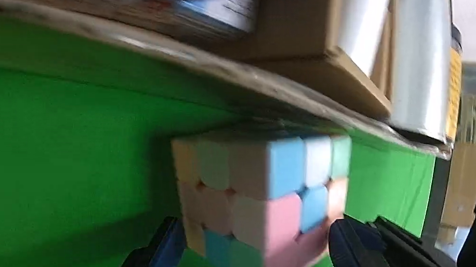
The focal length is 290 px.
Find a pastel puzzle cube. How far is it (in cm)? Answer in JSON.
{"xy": [262, 203], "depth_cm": 9.3}
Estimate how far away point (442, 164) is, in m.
1.92
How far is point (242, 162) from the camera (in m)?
0.10
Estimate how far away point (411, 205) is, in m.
0.48
